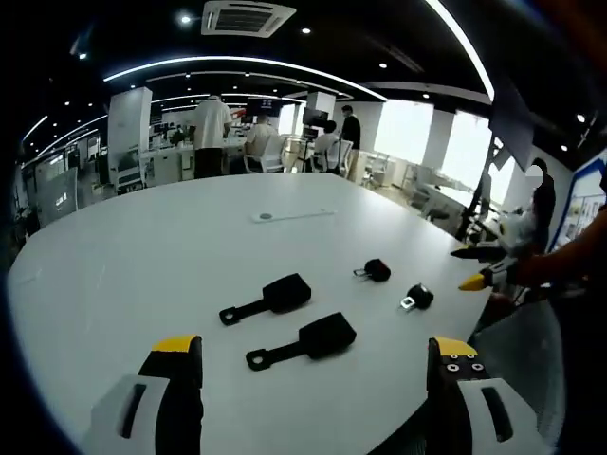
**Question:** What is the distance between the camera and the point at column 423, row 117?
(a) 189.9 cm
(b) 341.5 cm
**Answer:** b

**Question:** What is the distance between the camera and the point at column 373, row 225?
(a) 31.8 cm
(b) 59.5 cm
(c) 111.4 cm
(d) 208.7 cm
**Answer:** b

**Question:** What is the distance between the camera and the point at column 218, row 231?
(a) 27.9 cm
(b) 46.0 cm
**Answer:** b

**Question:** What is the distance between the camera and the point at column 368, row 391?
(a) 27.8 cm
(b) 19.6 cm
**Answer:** b

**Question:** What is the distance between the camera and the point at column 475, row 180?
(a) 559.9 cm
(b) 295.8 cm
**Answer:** b

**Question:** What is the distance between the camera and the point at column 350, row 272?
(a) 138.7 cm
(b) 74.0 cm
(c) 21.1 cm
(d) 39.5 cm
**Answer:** d

